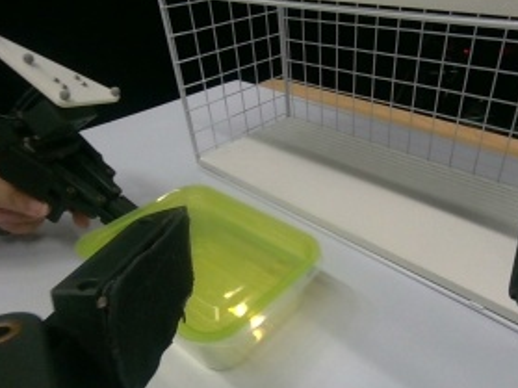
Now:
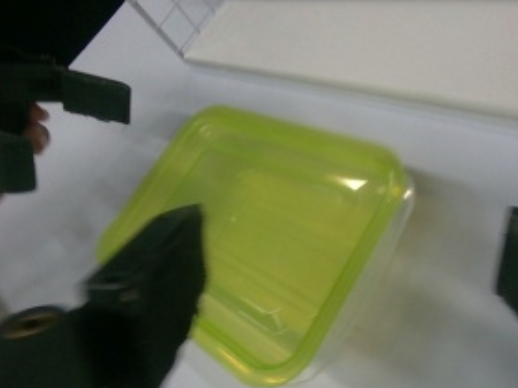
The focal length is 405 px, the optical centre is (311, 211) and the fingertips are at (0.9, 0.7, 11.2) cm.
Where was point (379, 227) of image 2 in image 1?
[295, 276]
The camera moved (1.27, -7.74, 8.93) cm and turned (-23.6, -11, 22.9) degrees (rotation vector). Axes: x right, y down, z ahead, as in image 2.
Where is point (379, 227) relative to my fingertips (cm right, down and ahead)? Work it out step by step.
Match in image 1: (295, 276)
Lens distortion: small
Corrected for the turn = (295, 276) rotated by (23.6, 11, -22.9) degrees = (366, 95)
Disparity in y = 95 - 227 = -132 px
Pixels from centre = 95 - 211 = -116 px
Depth = (focal length * move down - pixels from centre * move ahead) / disparity = (405 * (-7.74) - (-116) * 8.93) / (-132) = (-3134.7 - (-1035.88)) / (-132) = -2098.82 / (-132) = 15.9 cm
Right of the camera = (x - centre x) * depth / focal length = (379 - 311) * 15.9 / 405 = 2.7 cm
Down from the camera = (y - centre y) * depth / focal length = (227 - 211) * 15.9 / 405 = 0.6 cm
From the fingertips = (right, down, depth) - fingertips = (2.7, 0.6, 15.9) - (0.9, 0.7, 11.2) = (1.8, -0.1, 4.7) cm
Would the fingertips close on that exact spot? no
